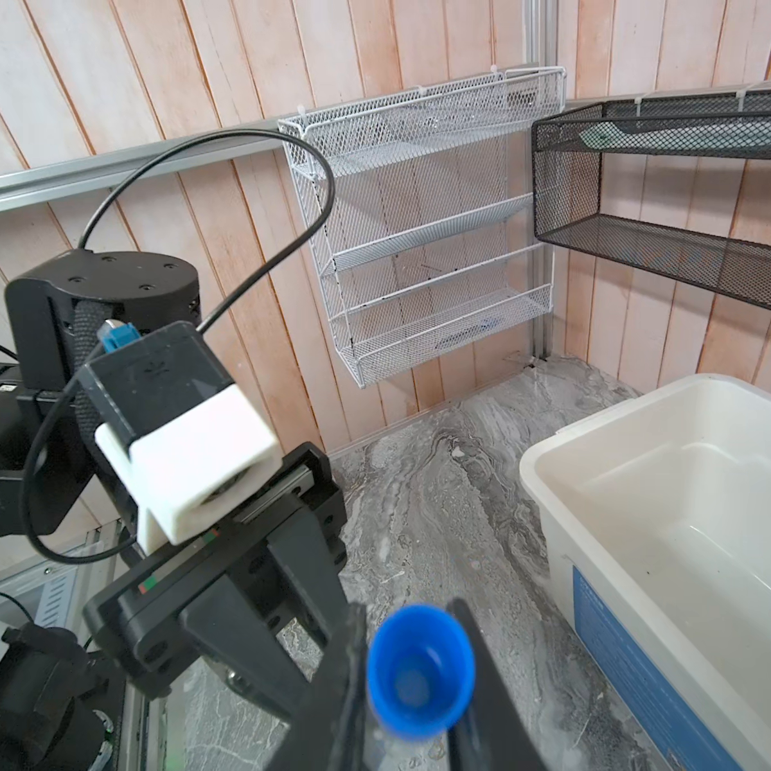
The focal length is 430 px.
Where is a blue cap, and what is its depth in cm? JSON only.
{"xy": [419, 662], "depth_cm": 7.2}
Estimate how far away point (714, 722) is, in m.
0.238
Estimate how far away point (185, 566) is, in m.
0.157
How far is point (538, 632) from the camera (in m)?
0.421
